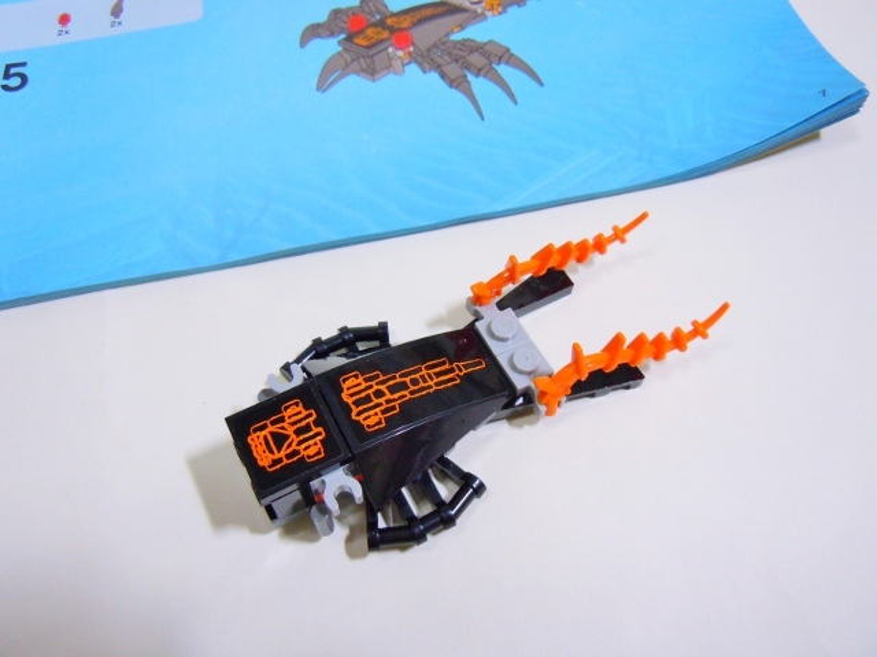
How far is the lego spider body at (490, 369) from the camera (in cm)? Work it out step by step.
Edge pixels: (258, 503), (647, 215)
Physical size ≈ 9.1 cm
Size in pixels = √((647 − 258)² + (503 − 215)²) = 484 px
Focal length ≈ 760 px
Depth = focal length × physical size / size in pixels = 760 × 9.1 / 484 = 14.3 cm
